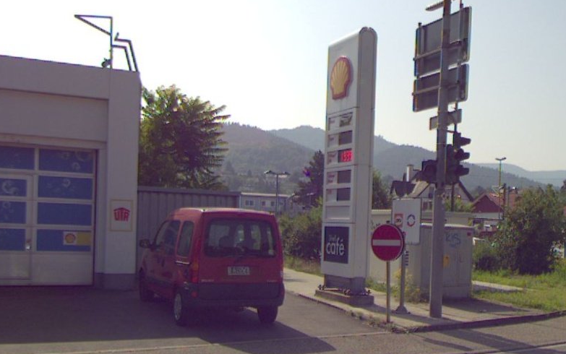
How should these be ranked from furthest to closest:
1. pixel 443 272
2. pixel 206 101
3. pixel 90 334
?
pixel 206 101 > pixel 443 272 > pixel 90 334

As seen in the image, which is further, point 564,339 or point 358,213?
point 358,213

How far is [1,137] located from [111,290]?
354cm

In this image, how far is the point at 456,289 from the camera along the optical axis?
1476 centimetres

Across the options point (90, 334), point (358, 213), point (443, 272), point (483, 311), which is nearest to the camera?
point (90, 334)

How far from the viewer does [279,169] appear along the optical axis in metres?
39.0

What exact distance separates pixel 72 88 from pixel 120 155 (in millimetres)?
1540

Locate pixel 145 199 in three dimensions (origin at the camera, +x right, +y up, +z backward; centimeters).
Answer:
(-334, -56, -1790)

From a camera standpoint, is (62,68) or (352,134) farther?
(62,68)

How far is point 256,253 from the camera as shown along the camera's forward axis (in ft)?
36.4

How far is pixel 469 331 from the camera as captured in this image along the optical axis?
10952 millimetres

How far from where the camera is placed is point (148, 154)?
23.5m

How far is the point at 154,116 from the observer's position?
22352mm

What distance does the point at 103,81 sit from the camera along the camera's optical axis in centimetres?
1497

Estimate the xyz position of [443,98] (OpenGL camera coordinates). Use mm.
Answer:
(2834, 1316, -12447)

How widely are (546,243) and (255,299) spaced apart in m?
16.2

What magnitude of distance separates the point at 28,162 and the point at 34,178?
32cm

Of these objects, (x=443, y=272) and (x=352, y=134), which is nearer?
(x=352, y=134)

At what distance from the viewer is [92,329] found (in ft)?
33.9

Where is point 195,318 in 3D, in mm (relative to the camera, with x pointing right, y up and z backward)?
(-1399, -2199, -11507)

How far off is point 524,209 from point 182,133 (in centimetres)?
1148

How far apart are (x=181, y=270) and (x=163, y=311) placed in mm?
1366

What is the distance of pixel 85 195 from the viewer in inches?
608
